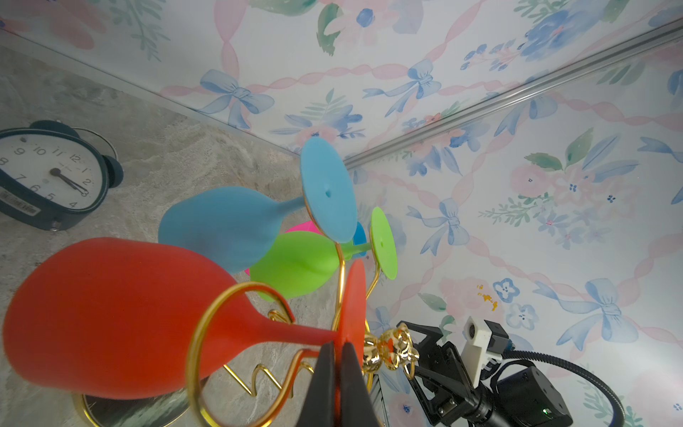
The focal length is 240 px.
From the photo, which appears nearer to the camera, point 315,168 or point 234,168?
point 315,168

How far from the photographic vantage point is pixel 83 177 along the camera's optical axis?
0.822 ft

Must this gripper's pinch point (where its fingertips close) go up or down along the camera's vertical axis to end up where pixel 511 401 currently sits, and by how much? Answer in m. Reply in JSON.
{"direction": "down", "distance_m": 0.198}

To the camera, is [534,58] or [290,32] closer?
[290,32]

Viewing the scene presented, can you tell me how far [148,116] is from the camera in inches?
14.66

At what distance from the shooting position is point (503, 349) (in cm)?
34.2

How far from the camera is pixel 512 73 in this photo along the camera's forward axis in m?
0.607

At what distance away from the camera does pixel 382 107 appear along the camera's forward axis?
62.6cm

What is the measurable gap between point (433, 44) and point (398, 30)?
9.4 cm

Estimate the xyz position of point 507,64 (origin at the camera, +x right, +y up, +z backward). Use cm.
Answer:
(40.6, 34.3, -56.5)

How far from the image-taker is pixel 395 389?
32.82 inches

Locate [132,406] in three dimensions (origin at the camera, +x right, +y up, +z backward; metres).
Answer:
(-0.228, -0.195, -0.267)

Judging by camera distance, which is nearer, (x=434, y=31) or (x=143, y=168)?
(x=143, y=168)

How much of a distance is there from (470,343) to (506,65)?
1.950 ft

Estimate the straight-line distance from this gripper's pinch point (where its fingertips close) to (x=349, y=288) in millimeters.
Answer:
26

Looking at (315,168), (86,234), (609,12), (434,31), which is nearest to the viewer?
(315,168)

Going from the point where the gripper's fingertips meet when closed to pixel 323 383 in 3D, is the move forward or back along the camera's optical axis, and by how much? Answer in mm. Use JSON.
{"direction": "back", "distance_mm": 23}

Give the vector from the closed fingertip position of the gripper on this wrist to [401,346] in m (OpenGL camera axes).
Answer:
(0.047, -0.034, -0.077)

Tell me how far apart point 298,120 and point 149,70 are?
0.295m

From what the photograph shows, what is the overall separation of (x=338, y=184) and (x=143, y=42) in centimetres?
35.8

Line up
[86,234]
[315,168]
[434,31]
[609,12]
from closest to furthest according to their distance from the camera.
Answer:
[315,168]
[86,234]
[434,31]
[609,12]

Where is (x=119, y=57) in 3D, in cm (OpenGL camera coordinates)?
(-30.5, 21.4, -33.7)

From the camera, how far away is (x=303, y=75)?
0.458 metres

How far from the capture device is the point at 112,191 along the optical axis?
312mm

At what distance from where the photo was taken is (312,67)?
1.453 ft

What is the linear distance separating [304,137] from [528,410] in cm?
68.5

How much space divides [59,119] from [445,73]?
0.667 meters
